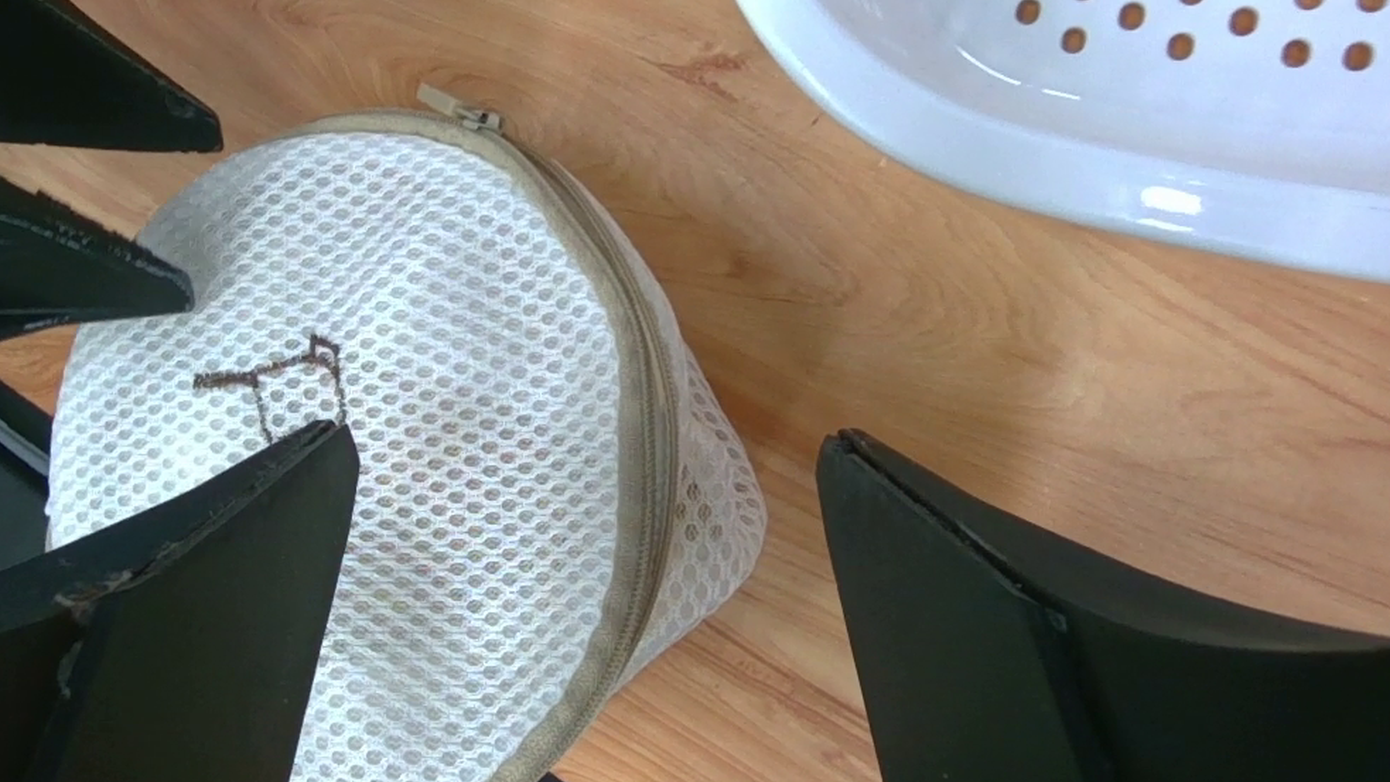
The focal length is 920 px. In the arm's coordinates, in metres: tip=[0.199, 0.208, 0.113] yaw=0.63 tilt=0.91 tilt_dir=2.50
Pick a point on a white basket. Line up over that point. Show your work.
White basket: pixel (1146, 30)
Where the gripper would land: (649, 416)
Error right in the image ≈ 0.098 m
Error up in the image ≈ 0.082 m
Image right, in the arm's axes = (cos(yaw), sin(yaw)) = (cos(0.63), sin(0.63)) = (0.808, 0.589)
Image up, in the arm's axes = (-sin(yaw), cos(yaw)) = (-0.589, 0.808)
Move = error right × image right + error up × image up = 0.098 × (0.808, 0.589) + 0.082 × (-0.589, 0.808) = (0.031, 0.124) m
Goal = tip + move = (0.199, 0.208) + (0.031, 0.124) = (0.230, 0.332) m
Length of the move = √(0.031² + 0.124²) = 0.128 m
Already lined up (within 0.02 m)? 0.128 ≥ 0.02, so no
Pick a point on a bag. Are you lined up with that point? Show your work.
Bag: pixel (430, 301)
Where the gripper would land: (649, 416)
Error right in the image ≈ -0.049 m
Error up in the image ≈ 0.023 m
Image right, in the arm's axes = (cos(yaw), sin(yaw)) = (cos(0.63), sin(0.63)) = (0.808, 0.589)
Image up, in the arm's axes = (-sin(yaw), cos(yaw)) = (-0.589, 0.808)
Move = error right × image right + error up × image up = -0.049 × (0.808, 0.589) + 0.023 × (-0.589, 0.808) = (-0.053, -0.010) m
Goal = tip + move = (0.199, 0.208) + (-0.053, -0.010) = (0.146, 0.198) m
Length of the move = √((-0.053)² + (-0.010)²) = 0.054 m
Lined up (within 0.02 m)? 0.054 ≥ 0.02, so no
